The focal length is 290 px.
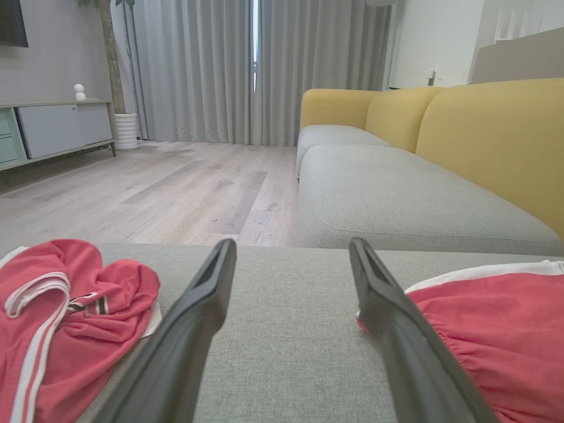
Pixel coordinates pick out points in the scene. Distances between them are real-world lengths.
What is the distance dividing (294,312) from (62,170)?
263.1 centimetres

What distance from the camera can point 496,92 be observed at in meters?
0.96

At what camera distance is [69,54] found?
2.54 meters

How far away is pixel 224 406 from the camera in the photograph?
187mm

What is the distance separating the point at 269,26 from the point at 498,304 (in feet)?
12.18

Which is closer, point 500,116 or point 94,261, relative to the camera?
point 94,261

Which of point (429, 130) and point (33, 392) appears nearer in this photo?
point (33, 392)

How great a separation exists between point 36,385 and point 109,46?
342.2 cm

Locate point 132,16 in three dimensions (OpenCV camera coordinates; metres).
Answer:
(-1.674, -2.184, 3.272)

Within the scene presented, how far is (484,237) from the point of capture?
1.848 ft

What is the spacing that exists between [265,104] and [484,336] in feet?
11.90

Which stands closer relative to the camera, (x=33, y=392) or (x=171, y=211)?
(x=33, y=392)

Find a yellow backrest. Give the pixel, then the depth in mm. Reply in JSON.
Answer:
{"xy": [531, 153], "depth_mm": 745}

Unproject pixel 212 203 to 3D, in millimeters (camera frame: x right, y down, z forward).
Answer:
(-396, -44, 1656)

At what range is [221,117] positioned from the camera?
11.833 ft

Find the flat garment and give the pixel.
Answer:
(531, 328)

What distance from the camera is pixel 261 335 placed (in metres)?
0.25

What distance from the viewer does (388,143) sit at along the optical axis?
1.78 metres

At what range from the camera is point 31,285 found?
0.21 m
